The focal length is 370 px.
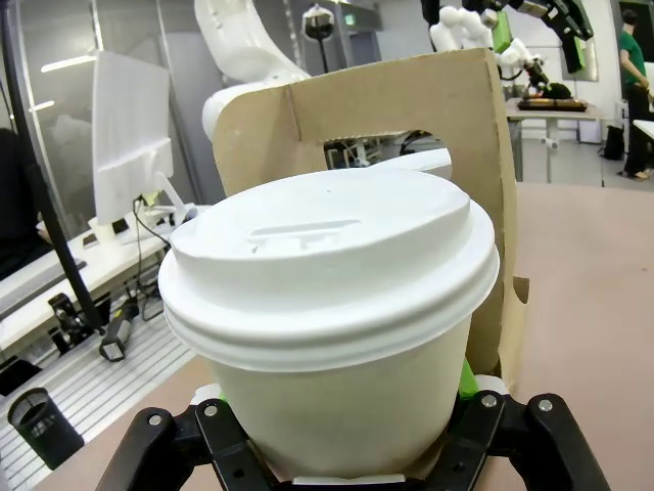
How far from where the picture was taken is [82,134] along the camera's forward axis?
7.524 feet

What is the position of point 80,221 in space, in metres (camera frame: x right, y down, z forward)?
(-1.880, -0.241, 2.410)

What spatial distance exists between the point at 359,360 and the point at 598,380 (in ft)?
0.87

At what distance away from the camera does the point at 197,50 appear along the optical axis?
10.162 feet

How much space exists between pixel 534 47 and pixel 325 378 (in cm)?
635.7

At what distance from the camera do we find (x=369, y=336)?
2.48 inches

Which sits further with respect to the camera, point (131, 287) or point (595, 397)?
point (131, 287)

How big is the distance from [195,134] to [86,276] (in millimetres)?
2912

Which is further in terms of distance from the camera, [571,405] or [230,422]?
[571,405]

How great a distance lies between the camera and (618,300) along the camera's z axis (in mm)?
288

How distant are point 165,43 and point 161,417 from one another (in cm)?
358.1

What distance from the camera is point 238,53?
58.4cm

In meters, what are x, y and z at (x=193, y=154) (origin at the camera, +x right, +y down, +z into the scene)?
(-1.281, -0.944, 3.362)

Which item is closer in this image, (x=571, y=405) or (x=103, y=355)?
(x=571, y=405)

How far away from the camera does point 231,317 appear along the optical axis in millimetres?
68

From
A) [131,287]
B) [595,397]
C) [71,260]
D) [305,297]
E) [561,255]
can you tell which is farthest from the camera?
[131,287]

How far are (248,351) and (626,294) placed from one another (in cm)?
39.5

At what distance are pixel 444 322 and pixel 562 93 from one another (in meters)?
2.25

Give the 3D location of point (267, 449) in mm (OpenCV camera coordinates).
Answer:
(-16, 52, 89)

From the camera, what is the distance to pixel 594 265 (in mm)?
353

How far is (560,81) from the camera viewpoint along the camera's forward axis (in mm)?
4525

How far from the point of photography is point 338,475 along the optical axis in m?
0.09

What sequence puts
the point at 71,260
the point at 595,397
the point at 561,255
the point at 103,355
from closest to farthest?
the point at 595,397
the point at 561,255
the point at 71,260
the point at 103,355
